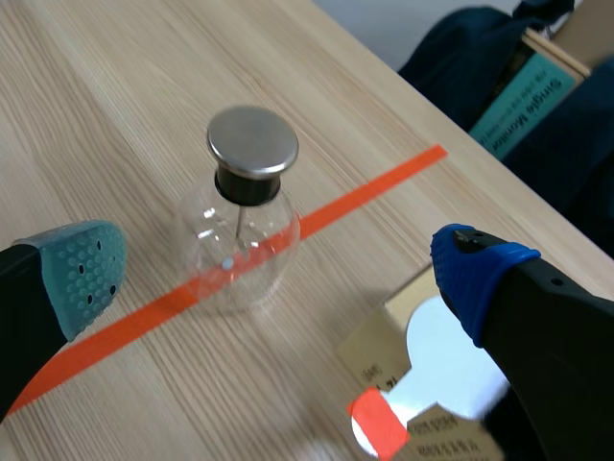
Point to a flask, then give the depth in millimeters. If something is missing from the image, reply "n/a".
Answer: (238, 245), 247mm
the depth at the surface at (495, 166)? Give it in millimeters.
Answer: It's roughly 490mm from the lens.
From the camera, how far is the surface at (389, 417)? Give it in millimeters.
Answer: 195mm or so.
